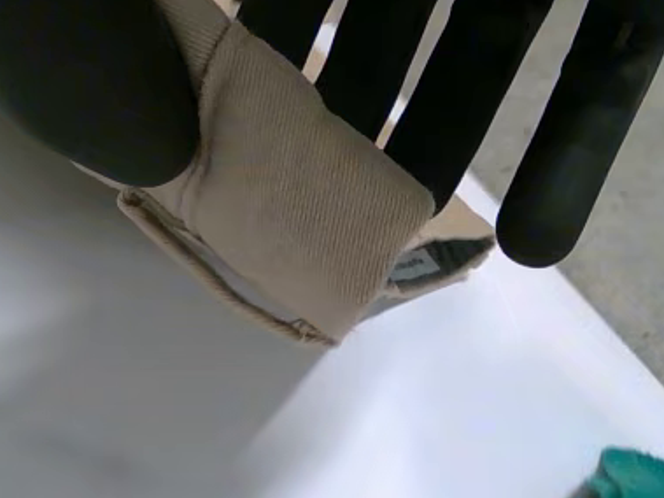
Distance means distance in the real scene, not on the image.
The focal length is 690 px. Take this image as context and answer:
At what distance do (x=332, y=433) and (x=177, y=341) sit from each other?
72 mm

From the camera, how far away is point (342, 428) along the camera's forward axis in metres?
0.28

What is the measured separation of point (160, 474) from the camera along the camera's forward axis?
0.23 m

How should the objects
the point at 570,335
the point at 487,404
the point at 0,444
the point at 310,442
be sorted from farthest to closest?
1. the point at 570,335
2. the point at 487,404
3. the point at 310,442
4. the point at 0,444

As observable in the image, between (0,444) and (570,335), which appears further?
(570,335)

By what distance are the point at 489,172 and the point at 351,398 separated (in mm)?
389

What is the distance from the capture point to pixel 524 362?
0.43 metres

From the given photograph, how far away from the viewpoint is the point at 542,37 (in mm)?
596

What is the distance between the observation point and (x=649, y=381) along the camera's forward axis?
0.59m

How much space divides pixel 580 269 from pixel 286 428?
1.414 feet

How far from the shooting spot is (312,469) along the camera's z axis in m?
0.26

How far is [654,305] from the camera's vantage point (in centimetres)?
60.1

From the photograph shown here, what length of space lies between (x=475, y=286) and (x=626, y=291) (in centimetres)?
21.0

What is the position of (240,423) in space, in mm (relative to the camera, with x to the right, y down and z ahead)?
(-34, 65, 258)

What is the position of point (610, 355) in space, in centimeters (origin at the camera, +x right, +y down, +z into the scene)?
(22.7, 8.6, 56.7)

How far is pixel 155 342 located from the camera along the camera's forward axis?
0.859 feet

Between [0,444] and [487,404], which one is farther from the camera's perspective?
[487,404]

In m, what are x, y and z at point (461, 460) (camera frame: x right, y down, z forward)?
(0.059, 0.097, 0.318)

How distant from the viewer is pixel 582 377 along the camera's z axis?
0.49 metres

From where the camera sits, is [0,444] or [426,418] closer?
[0,444]

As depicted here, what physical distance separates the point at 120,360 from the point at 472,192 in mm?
433

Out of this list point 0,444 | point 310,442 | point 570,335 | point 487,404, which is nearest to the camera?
point 0,444

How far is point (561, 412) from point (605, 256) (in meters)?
0.24
